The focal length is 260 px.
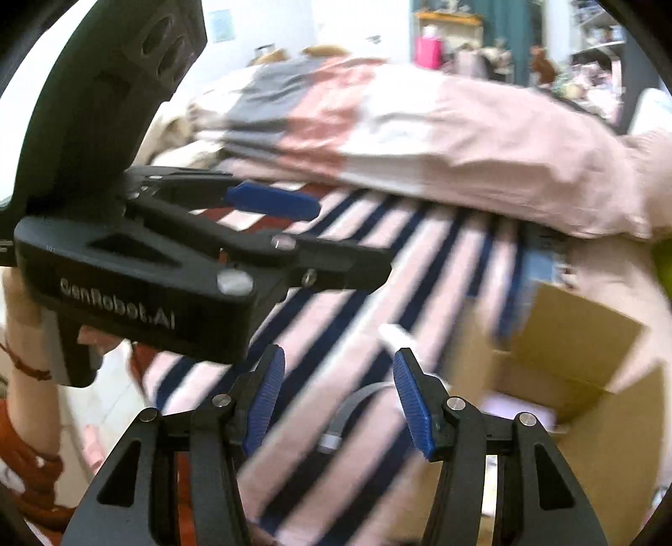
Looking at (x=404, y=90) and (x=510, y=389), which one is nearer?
(x=510, y=389)

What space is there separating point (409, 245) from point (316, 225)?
16.5 centimetres

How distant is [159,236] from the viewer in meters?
0.062

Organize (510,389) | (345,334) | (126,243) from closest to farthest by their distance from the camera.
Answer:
(126,243) < (510,389) < (345,334)

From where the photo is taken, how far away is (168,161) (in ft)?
1.791

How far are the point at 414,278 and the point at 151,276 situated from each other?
34.3 cm

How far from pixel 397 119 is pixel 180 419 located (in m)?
0.519

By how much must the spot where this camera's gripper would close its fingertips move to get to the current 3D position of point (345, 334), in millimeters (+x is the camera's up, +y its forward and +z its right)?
(-22, 181, 11)

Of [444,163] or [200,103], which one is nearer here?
[444,163]

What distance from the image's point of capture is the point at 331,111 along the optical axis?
18.05 inches

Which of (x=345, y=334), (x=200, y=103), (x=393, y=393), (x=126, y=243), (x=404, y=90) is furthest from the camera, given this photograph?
(x=200, y=103)

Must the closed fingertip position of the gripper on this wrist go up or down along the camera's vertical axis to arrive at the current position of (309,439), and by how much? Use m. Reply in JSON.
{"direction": "down", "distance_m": 0.121}

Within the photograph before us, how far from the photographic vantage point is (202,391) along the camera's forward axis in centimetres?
27.1

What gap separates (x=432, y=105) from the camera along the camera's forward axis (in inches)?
14.86

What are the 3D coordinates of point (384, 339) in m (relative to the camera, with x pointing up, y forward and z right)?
(-0.063, 0.302, 0.059)

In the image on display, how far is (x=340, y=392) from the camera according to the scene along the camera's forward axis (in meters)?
0.265

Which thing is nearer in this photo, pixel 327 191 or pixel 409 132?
pixel 409 132

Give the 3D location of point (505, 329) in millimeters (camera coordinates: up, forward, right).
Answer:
(-56, 289, 227)

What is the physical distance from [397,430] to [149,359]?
0.347 meters

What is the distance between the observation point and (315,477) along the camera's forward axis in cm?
20.7

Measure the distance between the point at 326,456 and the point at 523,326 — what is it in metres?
0.216

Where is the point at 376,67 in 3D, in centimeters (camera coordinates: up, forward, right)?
(54.1, 46.3, 10.1)

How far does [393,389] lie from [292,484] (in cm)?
14.9

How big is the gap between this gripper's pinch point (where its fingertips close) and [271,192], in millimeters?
114

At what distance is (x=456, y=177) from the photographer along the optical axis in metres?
0.378

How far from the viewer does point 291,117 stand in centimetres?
47.9

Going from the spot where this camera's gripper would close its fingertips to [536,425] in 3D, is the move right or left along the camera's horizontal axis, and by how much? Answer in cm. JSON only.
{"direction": "right", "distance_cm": 6.2}
